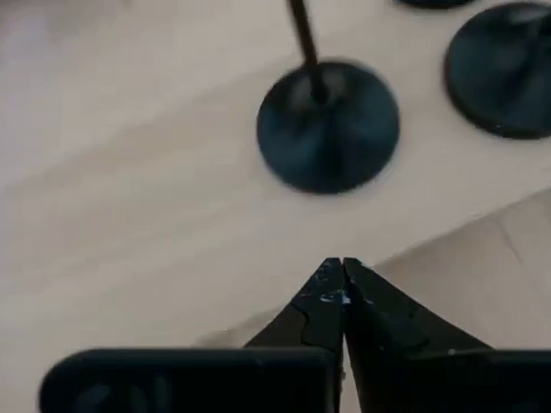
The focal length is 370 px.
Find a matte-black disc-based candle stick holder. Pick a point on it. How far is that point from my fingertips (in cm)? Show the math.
Where the fingertips would meet: at (338, 272), depth: about 10.9 cm
Matte-black disc-based candle stick holder: at (327, 116), depth: about 17.4 cm
Ahead = object depth - fingertip depth = 17.4 - 10.9 = 6.5 cm
Right of the fingertips: about 0.1 cm
Down from the fingertips: about -6.2 cm
Straight-line distance = sqrt(ahead^2 + right^2 + down^2) = sqrt(6.5^2 + 0.1^2 + (-6.2)^2) = 9.0 cm
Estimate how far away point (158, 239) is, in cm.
18.2
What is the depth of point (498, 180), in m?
0.164
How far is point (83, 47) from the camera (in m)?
0.224
